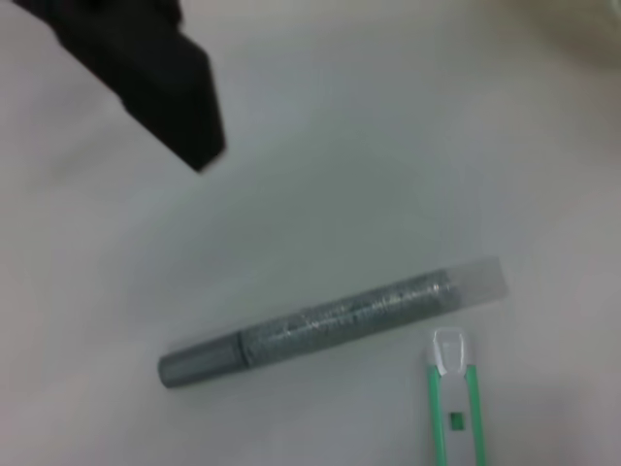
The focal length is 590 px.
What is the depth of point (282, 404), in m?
0.216
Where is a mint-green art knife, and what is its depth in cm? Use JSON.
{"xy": [451, 371], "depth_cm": 20.7}
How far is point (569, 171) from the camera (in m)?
0.227
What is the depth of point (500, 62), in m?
0.249
